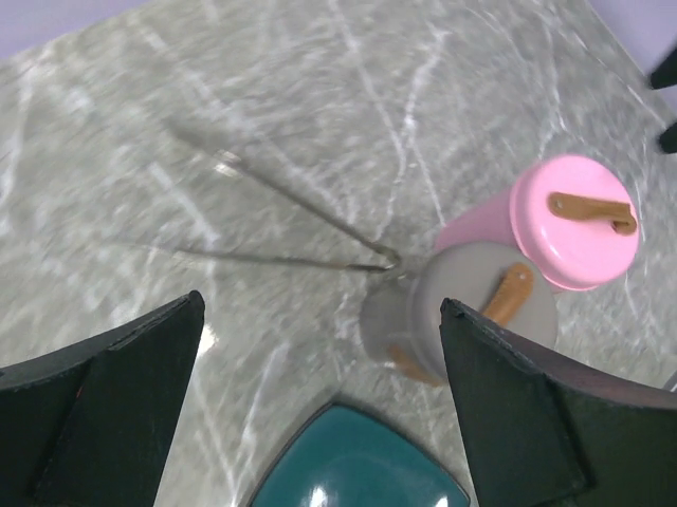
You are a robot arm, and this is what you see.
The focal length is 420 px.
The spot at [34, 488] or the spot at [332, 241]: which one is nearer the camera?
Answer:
the spot at [34, 488]
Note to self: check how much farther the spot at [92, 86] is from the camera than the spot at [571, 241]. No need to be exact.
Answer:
approximately 11cm
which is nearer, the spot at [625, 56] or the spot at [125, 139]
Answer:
the spot at [125, 139]
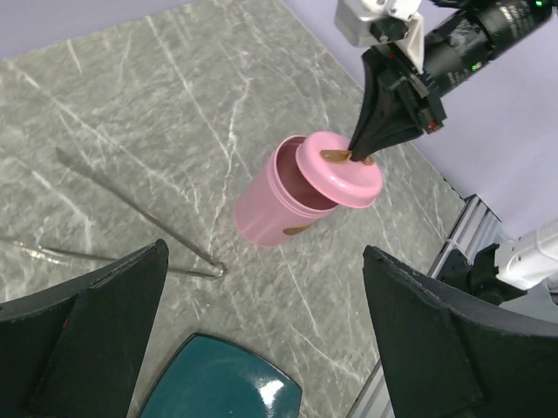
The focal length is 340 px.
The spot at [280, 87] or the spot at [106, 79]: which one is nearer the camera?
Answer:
the spot at [106, 79]
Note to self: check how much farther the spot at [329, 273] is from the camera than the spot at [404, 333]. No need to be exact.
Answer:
approximately 46cm
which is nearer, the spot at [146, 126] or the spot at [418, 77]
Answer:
the spot at [418, 77]
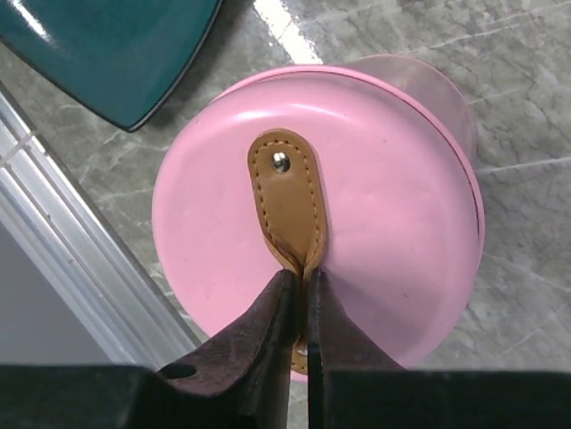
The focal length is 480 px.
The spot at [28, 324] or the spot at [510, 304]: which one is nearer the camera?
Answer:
the spot at [510, 304]
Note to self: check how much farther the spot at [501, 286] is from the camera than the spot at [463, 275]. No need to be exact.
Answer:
approximately 16cm
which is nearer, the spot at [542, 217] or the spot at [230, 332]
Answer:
the spot at [230, 332]
